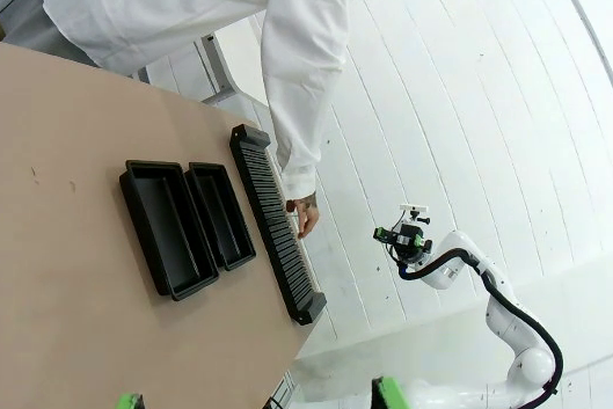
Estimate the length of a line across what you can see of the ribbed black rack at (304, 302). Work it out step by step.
Actual span: about 47.1 cm
Edge pixels: (243, 125), (312, 321)
Apparent span = sqrt((312 - 243)^2 + (321 - 125)^2) = 208 px
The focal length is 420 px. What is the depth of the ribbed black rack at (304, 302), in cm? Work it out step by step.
Depth = focal length * actual span / apparent span = 420 * 47.1 / 208 = 95.1 cm
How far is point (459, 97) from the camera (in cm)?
178.3
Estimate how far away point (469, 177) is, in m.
1.837
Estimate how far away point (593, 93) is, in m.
1.562
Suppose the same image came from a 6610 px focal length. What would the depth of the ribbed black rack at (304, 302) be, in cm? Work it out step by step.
Depth = focal length * actual span / apparent span = 6610 * 47.1 / 208 = 1496.8 cm
